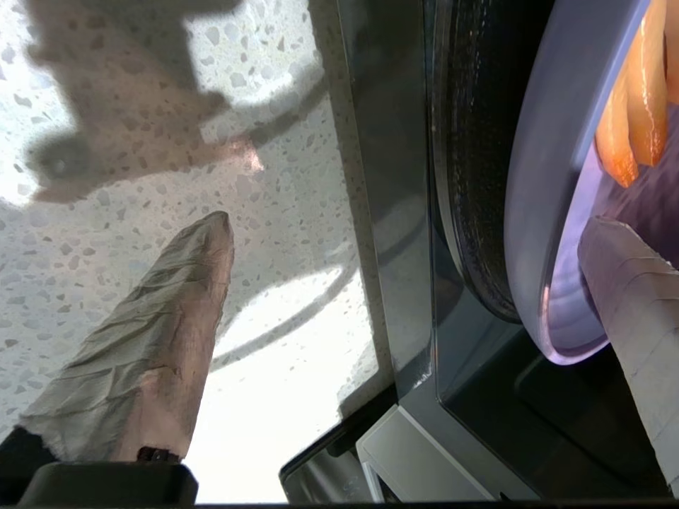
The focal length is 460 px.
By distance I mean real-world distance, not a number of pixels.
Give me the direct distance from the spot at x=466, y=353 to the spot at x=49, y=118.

The distance is about 6.5 inches.

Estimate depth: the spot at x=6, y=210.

I'd estimate 4.4 inches.

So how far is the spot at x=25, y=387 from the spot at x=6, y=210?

Around 2.3 inches, point to point.

